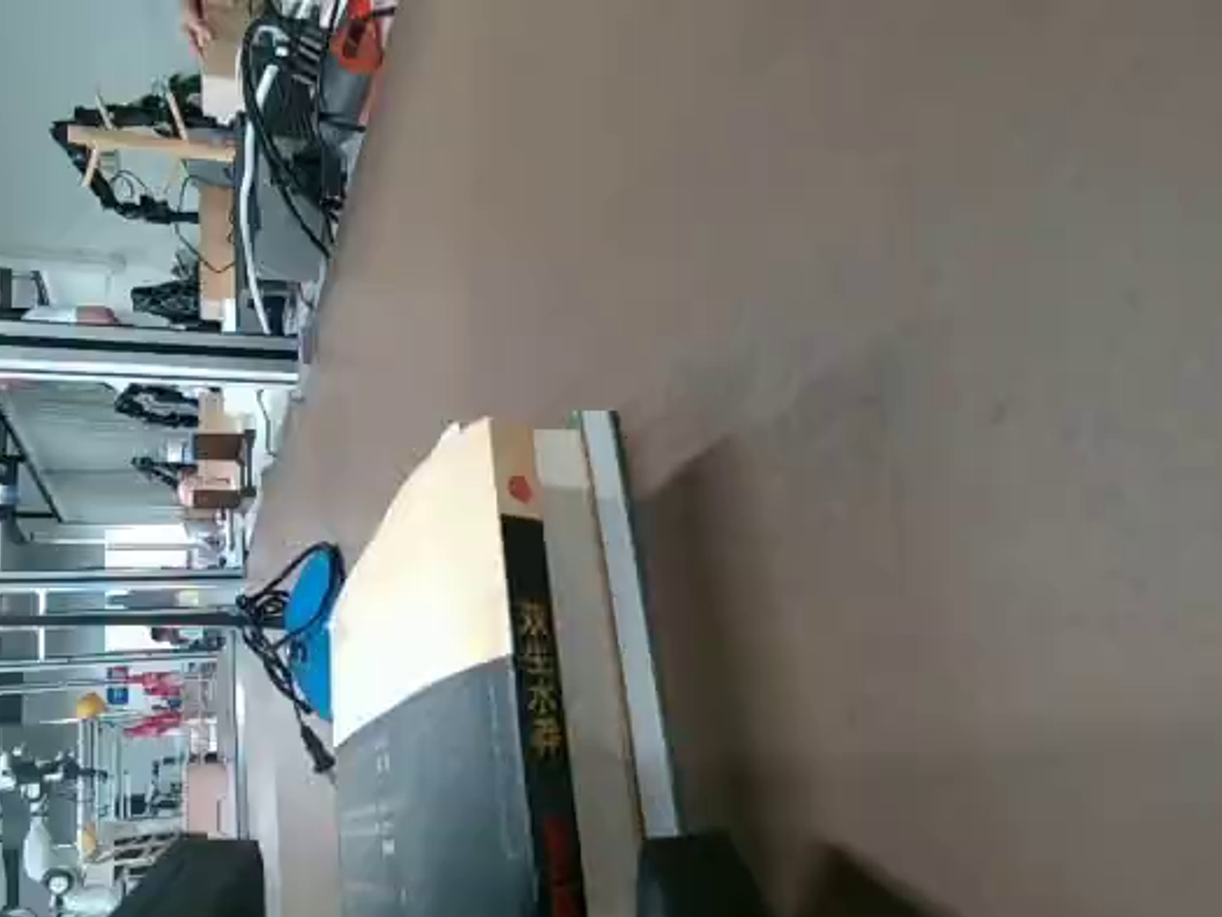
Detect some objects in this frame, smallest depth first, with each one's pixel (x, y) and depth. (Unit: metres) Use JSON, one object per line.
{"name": "black cable", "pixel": [281, 171], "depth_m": 0.705}
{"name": "black cable", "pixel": [262, 628], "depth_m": 0.735}
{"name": "wooden stand", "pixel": [108, 138], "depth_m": 1.422}

